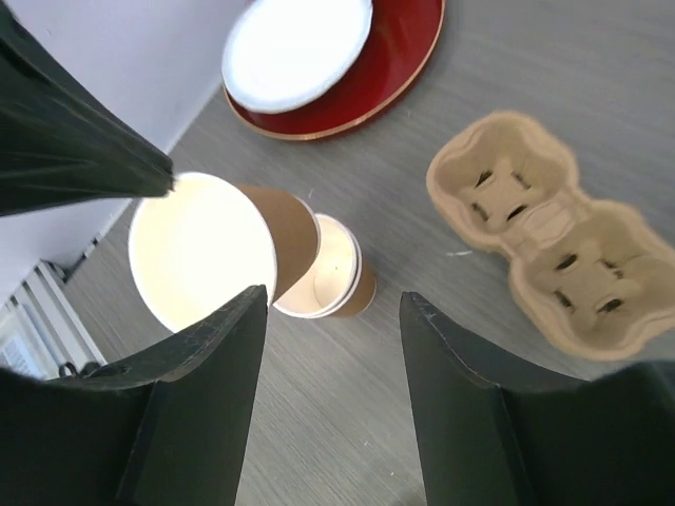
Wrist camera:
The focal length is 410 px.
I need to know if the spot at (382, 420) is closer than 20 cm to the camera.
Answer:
nope
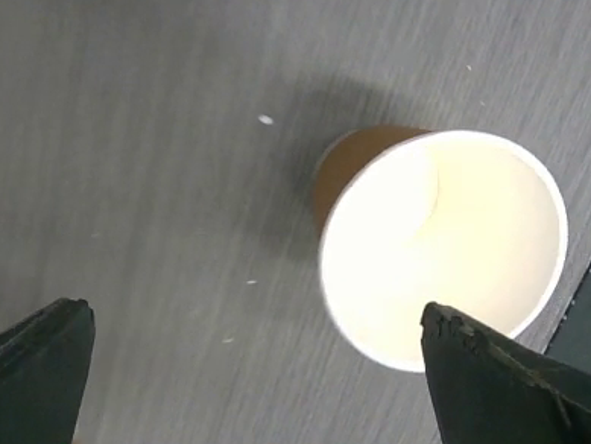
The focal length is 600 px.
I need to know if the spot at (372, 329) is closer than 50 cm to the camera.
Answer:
yep
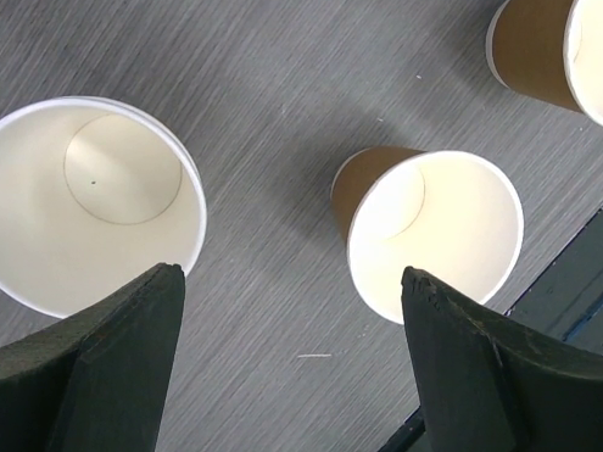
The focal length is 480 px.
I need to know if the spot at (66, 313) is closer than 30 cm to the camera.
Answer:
yep
